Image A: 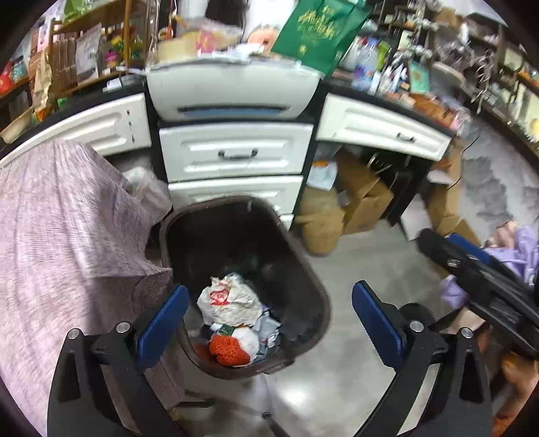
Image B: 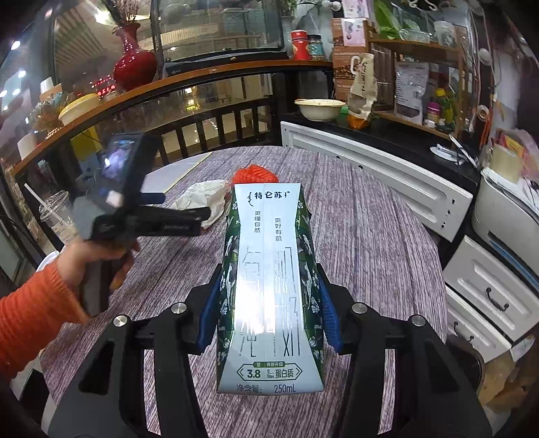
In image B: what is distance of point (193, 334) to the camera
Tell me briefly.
In camera coordinates, point (193, 334) has a depth of 6.7 centimetres.
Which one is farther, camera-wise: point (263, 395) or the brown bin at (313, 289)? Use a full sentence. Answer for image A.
From the camera's viewpoint, the farther of point (263, 395) and the brown bin at (313, 289) is point (263, 395).
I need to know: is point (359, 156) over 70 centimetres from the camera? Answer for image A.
Yes
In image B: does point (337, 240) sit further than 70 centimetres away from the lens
No
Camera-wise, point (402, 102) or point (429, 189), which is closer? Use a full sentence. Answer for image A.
Of point (402, 102) and point (429, 189), the shallower in depth is point (402, 102).
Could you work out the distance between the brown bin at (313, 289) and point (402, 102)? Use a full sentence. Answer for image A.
A string stretched from the brown bin at (313, 289) to point (402, 102) would measure 82.0 centimetres.
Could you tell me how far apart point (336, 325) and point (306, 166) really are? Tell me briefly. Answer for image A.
Straight-line distance, point (336, 325) to point (306, 166): 64.2 centimetres.
